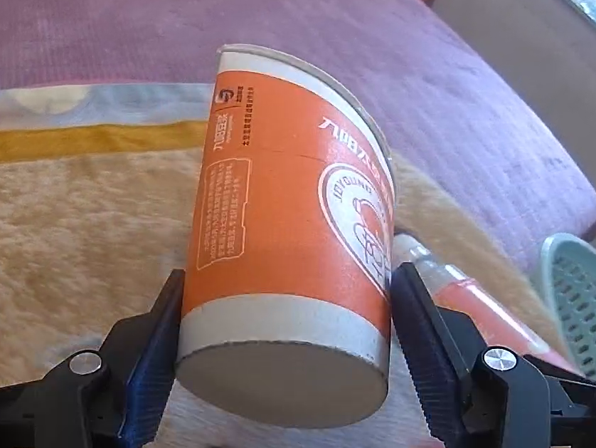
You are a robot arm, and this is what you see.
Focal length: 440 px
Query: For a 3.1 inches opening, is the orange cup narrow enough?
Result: Yes
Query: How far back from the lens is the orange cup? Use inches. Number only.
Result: 3.1
